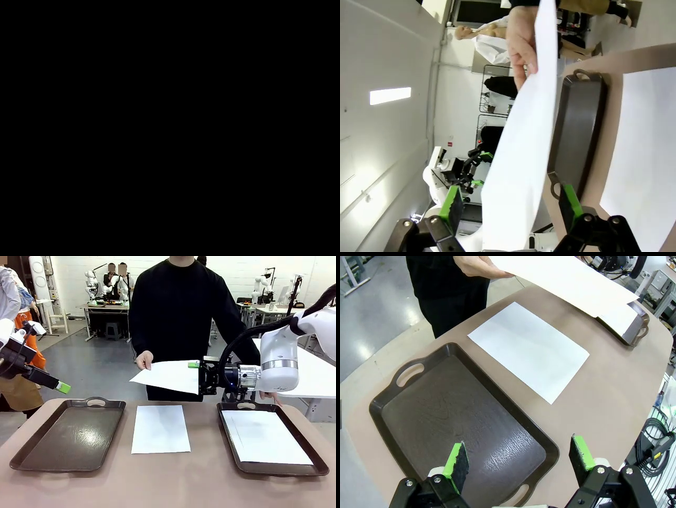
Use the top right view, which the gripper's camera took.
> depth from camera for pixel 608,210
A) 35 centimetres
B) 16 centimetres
A
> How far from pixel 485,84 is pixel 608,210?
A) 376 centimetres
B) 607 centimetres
A
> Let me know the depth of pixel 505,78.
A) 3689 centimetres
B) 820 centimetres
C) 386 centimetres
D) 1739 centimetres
C
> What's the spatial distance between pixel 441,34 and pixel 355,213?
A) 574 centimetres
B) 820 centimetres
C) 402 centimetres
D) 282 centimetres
C
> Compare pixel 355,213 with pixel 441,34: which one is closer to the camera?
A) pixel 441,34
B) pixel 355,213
B
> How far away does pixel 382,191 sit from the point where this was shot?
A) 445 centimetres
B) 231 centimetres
B
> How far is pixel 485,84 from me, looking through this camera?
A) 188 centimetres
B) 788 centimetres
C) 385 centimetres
C
